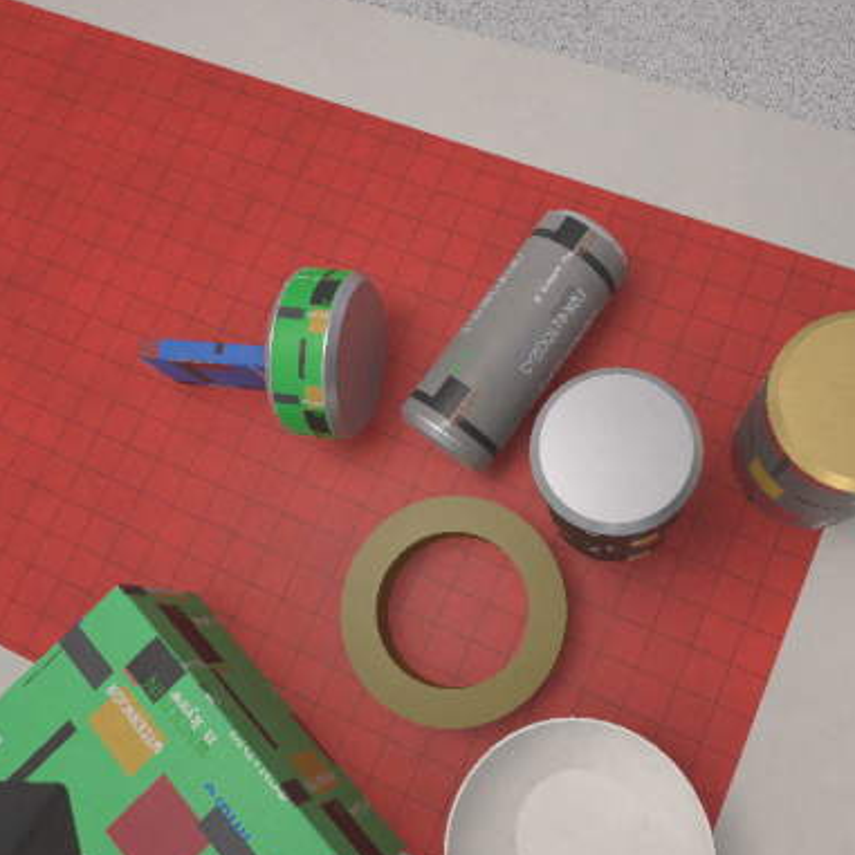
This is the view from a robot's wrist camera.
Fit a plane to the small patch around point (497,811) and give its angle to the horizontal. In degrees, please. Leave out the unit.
48
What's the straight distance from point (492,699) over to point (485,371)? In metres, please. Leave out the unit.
0.16
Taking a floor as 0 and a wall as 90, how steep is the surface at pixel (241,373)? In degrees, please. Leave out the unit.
89
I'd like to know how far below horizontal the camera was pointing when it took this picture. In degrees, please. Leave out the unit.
71
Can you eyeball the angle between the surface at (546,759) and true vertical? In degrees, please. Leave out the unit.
43
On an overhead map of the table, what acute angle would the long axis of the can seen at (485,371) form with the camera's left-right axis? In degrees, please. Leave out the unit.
53
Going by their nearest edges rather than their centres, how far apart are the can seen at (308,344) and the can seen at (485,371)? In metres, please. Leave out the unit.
0.02
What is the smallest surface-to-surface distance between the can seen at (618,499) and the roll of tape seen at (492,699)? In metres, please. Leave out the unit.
0.01
